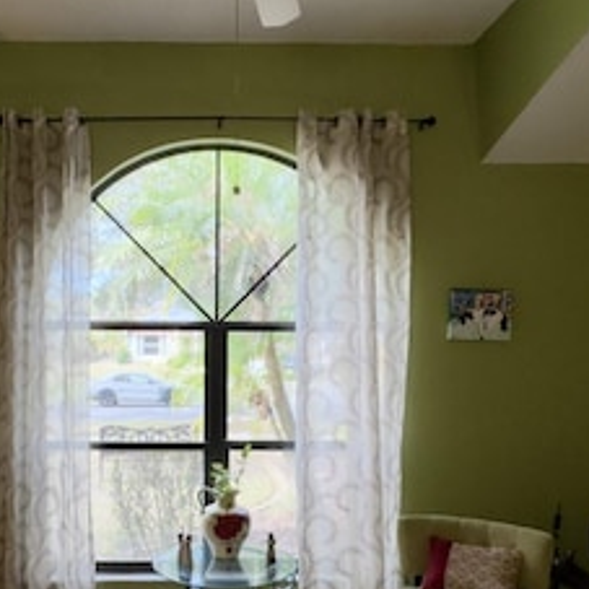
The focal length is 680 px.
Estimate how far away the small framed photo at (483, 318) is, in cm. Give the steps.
Edge pixels: (447, 314), (512, 314)
Real size ≈ 33.1 cm
Apparent size = 512 - 447 = 65 px
Depth = focal length * real size / apparent size = 680 * 33.1 / 65 = 346.3 cm
